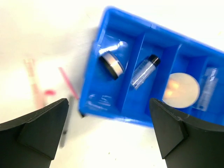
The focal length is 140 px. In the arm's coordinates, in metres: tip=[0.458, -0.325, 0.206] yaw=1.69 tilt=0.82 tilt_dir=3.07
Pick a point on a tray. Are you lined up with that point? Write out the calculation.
Tray: pixel (105, 105)
Going straight down, the gripper lands at: (95, 86)
Gap right in the image ≈ 0.022 m
Gap up in the image ≈ -0.046 m
Image right, in the arm's axes = (cos(yaw), sin(yaw)) = (cos(1.69), sin(1.69)) = (-0.119, 0.993)
Image up, in the arm's axes = (-sin(yaw), cos(yaw)) = (-0.993, -0.119)
Move = gap right * image right + gap up * image up = 0.022 * (-0.119, 0.993) + (-0.046) * (-0.993, -0.119) = (0.043, 0.027) m
New position = tip + move = (0.458, -0.325) + (0.043, 0.027) = (0.501, -0.298) m
Distance to move = sqrt(0.043^2 + 0.027^2) = 0.051 m
Lined up (within 0.02 m)? 0.051 >= 0.02, so no
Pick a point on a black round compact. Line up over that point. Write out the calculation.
Black round compact: pixel (111, 65)
Going straight down, the gripper lands at: (95, 86)
Gap right in the image ≈ 0.028 m
Gap up in the image ≈ 0.046 m
Image right, in the arm's axes = (cos(yaw), sin(yaw)) = (cos(1.69), sin(1.69)) = (-0.119, 0.993)
Image up, in the arm's axes = (-sin(yaw), cos(yaw)) = (-0.993, -0.119)
Move = gap right * image right + gap up * image up = 0.028 * (-0.119, 0.993) + 0.046 * (-0.993, -0.119) = (-0.049, 0.022) m
New position = tip + move = (0.458, -0.325) + (-0.049, 0.022) = (0.409, -0.303) m
Distance to move = sqrt((-0.049)^2 + 0.022^2) = 0.054 m
Lined up to begin with (within 0.02 m)? 0.054 >= 0.02, so no
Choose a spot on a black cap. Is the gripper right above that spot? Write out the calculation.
Black cap: pixel (154, 59)
Going straight down, the gripper lands at: (95, 86)
Gap right in the image ≈ 0.136 m
Gap up in the image ≈ 0.061 m
Image right, in the arm's axes = (cos(yaw), sin(yaw)) = (cos(1.69), sin(1.69)) = (-0.119, 0.993)
Image up, in the arm's axes = (-sin(yaw), cos(yaw)) = (-0.993, -0.119)
Move = gap right * image right + gap up * image up = 0.136 * (-0.119, 0.993) + 0.061 * (-0.993, -0.119) = (-0.077, 0.128) m
New position = tip + move = (0.458, -0.325) + (-0.077, 0.128) = (0.381, -0.197) m
Distance to move = sqrt((-0.077)^2 + 0.128^2) = 0.149 m
Lined up (within 0.02 m)? 0.149 >= 0.02, so no
